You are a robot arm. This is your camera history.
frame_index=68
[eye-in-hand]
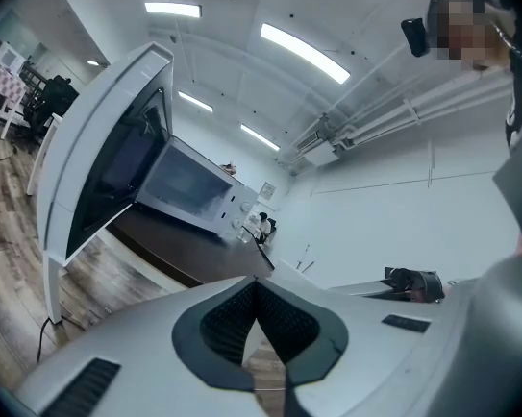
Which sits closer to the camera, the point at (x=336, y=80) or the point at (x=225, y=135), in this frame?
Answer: The point at (x=336, y=80)
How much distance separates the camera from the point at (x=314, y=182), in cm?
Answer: 367 centimeters
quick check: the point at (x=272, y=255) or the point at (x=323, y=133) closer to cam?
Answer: The point at (x=323, y=133)
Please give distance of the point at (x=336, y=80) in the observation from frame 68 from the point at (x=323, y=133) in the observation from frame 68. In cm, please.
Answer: 139 centimeters
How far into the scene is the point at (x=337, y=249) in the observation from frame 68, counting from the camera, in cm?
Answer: 201 centimeters
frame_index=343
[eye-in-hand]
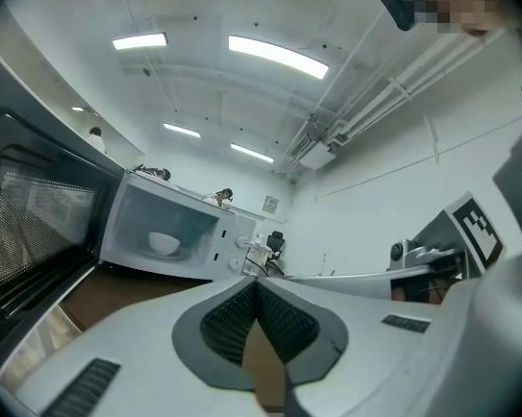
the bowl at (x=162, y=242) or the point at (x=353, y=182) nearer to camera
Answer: The bowl at (x=162, y=242)
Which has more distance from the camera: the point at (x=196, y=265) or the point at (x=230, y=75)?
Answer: The point at (x=230, y=75)
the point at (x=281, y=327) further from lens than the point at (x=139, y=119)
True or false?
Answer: False
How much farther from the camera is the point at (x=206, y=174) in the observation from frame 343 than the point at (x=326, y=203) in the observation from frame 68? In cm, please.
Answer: 160 centimeters
